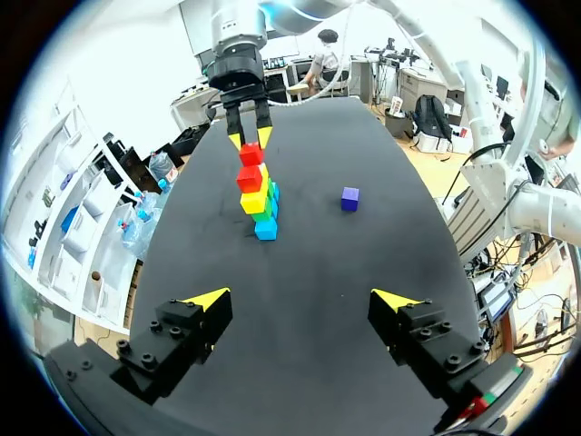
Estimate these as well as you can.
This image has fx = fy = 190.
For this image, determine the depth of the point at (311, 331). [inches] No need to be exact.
9 inches
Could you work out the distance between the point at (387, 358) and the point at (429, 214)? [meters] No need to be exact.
0.28 meters
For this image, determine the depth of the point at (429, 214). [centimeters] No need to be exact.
32 centimeters
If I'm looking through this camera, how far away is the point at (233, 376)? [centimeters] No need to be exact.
21 centimeters
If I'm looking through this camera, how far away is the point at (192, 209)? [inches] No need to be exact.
17 inches
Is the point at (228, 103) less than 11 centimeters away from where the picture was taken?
No
